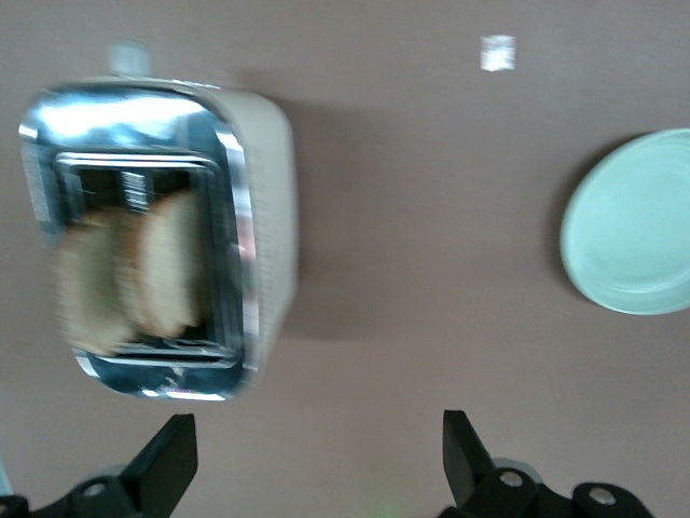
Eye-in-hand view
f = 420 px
Q: Which is nearest the camera out of the spot at pixel [149, 428] and the spot at pixel [152, 183]?
A) the spot at pixel [152, 183]
B) the spot at pixel [149, 428]
A: A)
Q: Give the depth of the spot at pixel [92, 380] relative to the camera.
A) 124 cm
B) 57 cm
A: B)
Q: Depth of the spot at pixel [177, 315] from the viewer?
A) 30 cm
B) 63 cm
A: A)
Q: If you stretched a string from the spot at pixel [248, 95] straight to the spot at pixel [173, 54], how long would it be?
A) 50 cm
B) 25 cm
C) 12 cm
D) 6 cm
A: C)
